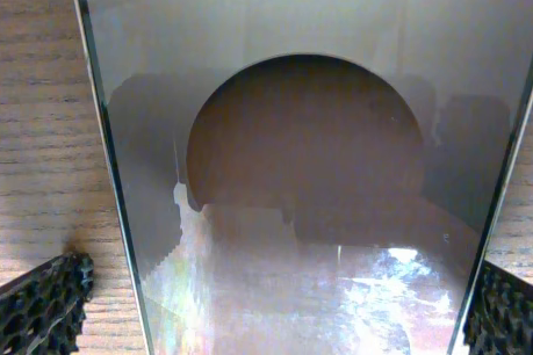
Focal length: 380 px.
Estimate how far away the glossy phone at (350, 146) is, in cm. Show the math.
Actual span ≈ 8.4 cm
Edge pixels: (106, 146), (517, 146)
Span in the image = 517 − 106 = 411 px
Distance = focal length × actual span ÷ span in the image = 380 × 8.4 ÷ 411 = 7.8 cm
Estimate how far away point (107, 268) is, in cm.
9.5
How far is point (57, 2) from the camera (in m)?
0.069
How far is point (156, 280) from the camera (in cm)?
9.1
